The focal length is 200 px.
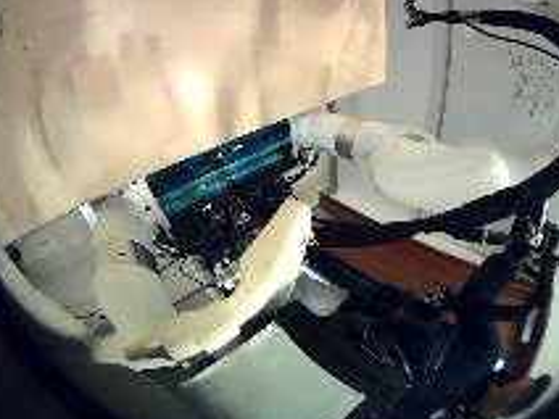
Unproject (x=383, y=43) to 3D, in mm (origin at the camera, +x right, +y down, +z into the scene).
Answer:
(334, -512, 425)

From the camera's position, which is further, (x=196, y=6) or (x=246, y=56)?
(x=246, y=56)

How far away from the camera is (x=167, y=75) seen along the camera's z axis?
0.708 feet

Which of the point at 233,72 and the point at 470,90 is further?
the point at 470,90

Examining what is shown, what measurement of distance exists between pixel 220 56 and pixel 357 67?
1.279 feet

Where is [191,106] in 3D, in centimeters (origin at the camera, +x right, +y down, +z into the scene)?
(-13.7, -13.6, 26.2)

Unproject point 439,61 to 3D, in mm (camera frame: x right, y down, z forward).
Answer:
(843, -694, 622)

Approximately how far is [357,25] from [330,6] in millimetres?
121

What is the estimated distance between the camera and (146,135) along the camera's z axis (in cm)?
25.1

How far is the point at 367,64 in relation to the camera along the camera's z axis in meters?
0.434

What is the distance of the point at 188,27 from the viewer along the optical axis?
0.186 meters

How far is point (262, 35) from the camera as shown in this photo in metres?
0.242

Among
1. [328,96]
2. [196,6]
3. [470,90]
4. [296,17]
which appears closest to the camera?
[196,6]

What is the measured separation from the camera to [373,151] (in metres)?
0.319

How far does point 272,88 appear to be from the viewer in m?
0.315

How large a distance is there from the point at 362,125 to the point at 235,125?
0.790 ft

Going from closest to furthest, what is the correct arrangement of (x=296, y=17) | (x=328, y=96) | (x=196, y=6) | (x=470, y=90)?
(x=196, y=6) < (x=296, y=17) < (x=328, y=96) < (x=470, y=90)

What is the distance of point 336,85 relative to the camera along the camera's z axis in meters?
0.404

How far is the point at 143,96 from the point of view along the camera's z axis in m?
0.217

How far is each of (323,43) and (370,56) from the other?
233mm

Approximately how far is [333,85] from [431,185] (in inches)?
12.96

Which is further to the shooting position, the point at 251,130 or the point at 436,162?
the point at 251,130

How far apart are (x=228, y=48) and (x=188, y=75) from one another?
0.242 feet
